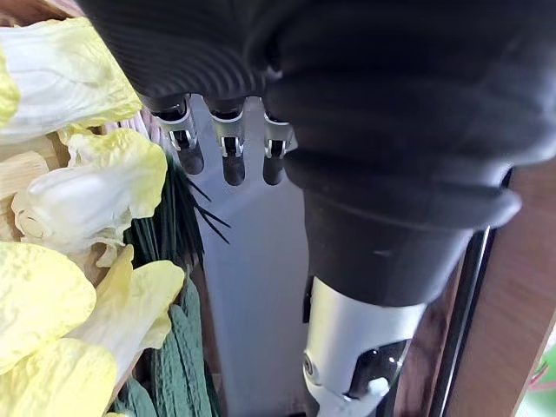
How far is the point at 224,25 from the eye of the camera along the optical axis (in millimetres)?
60

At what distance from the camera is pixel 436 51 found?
0.139 ft

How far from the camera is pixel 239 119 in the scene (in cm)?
15.5

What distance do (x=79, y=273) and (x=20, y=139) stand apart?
0.368 ft

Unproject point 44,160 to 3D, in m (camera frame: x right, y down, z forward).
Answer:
(-0.194, -0.046, 0.211)

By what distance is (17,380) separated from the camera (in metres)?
0.158

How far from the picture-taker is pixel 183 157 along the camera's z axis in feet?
0.543

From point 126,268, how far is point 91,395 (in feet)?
0.409

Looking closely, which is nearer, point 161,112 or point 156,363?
point 161,112

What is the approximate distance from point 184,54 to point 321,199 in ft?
0.179

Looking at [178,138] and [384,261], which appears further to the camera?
[178,138]

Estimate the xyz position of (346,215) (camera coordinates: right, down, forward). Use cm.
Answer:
(1.4, 0.0, 6.0)

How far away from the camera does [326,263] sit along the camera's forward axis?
0.227 feet

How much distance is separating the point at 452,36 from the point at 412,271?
0.152 ft

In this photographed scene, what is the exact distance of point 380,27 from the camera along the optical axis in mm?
43

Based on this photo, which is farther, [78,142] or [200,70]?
[78,142]

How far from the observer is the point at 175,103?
0.111 metres
